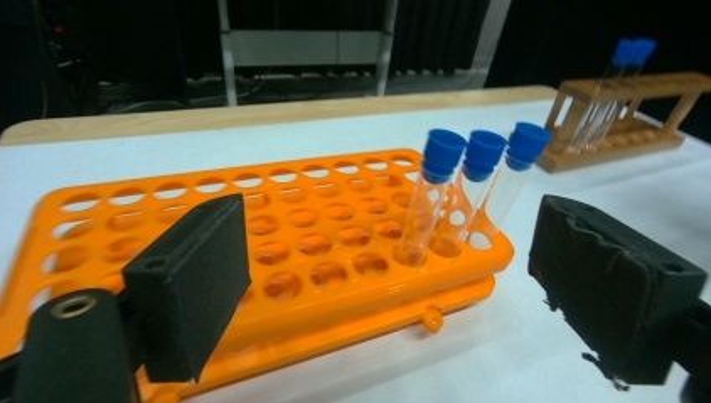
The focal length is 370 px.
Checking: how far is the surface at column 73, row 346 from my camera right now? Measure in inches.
1.9 inches
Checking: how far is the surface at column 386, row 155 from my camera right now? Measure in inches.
10.9 inches
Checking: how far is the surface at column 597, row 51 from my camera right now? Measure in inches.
46.0 inches
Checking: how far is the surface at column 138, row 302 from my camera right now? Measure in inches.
2.4 inches
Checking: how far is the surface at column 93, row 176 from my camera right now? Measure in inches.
11.6 inches
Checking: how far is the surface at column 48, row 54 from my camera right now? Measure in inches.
43.8 inches
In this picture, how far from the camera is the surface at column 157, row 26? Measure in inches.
54.7 inches
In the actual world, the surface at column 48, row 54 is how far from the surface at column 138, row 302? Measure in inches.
57.6 inches
